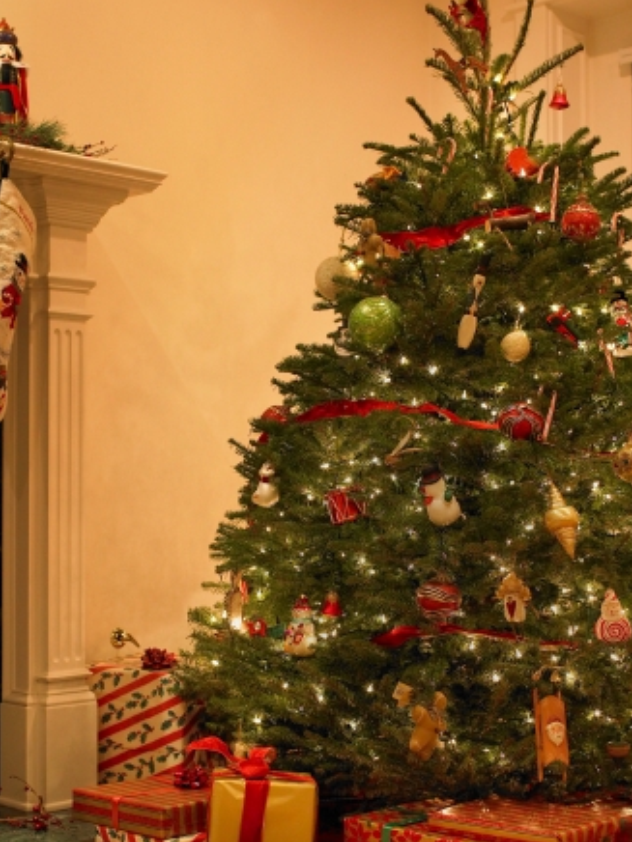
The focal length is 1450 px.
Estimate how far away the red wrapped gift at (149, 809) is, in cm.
343.0
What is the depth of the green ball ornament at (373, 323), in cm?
341.0
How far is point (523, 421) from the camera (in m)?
3.232
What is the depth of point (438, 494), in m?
3.234
